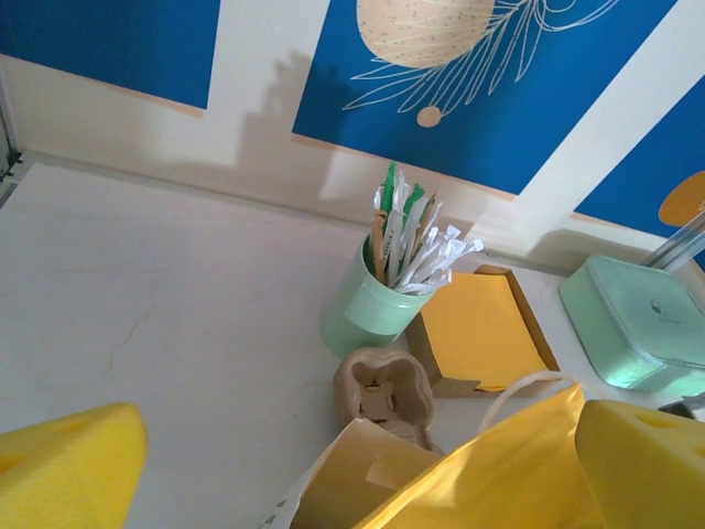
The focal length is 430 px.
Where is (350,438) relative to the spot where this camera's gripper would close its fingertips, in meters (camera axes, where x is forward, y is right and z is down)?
(0.147, -0.003, 0.062)

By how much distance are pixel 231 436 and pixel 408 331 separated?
0.27m

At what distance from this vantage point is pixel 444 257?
451 millimetres

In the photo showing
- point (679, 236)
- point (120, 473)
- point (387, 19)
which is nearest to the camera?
point (120, 473)

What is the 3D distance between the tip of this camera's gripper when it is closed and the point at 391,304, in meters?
0.39

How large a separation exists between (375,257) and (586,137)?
0.45 m

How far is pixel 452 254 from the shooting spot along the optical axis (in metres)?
0.45

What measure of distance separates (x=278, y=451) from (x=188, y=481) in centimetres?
9.4

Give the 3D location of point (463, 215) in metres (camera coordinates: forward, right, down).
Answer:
(0.803, 0.204, -0.090)

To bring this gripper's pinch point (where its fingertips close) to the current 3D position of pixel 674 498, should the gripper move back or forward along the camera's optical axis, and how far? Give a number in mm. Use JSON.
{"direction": "back", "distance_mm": 26}

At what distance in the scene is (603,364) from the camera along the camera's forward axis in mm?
721

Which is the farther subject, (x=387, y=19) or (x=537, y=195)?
(x=537, y=195)

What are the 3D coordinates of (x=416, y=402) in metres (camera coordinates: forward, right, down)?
(0.492, 0.073, 0.158)

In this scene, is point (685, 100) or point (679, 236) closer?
point (685, 100)

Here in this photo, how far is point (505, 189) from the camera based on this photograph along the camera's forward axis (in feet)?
2.50

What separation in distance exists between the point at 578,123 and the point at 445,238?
1.317 feet

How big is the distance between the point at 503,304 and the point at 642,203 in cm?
36.4

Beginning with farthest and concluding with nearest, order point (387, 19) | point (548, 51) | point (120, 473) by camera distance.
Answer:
1. point (548, 51)
2. point (387, 19)
3. point (120, 473)

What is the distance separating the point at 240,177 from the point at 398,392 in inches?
16.69

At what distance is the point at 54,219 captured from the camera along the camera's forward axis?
22.17 inches

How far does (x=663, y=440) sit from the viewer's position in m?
0.07

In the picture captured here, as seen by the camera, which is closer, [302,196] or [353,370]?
[353,370]

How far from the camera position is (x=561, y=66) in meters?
0.60

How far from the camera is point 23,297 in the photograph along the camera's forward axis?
1.587 feet

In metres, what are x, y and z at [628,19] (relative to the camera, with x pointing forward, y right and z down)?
(0.558, 0.358, -0.319)

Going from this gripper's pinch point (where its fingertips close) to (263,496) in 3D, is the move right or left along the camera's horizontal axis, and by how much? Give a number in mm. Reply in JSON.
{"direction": "left", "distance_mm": 93}

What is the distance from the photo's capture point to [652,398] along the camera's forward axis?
0.74 metres
